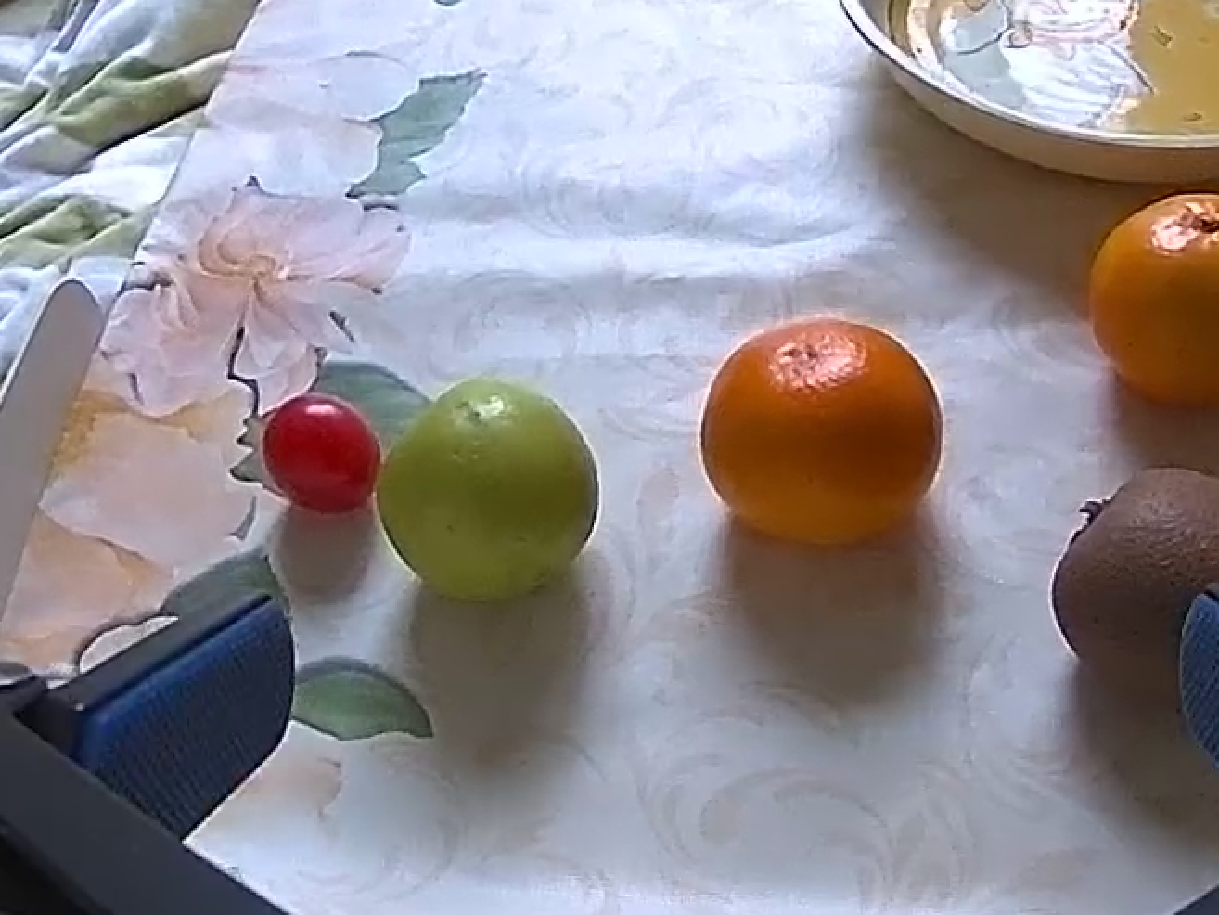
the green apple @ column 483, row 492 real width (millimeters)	51
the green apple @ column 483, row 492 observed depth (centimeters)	30.6
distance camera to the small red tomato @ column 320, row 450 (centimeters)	33.9
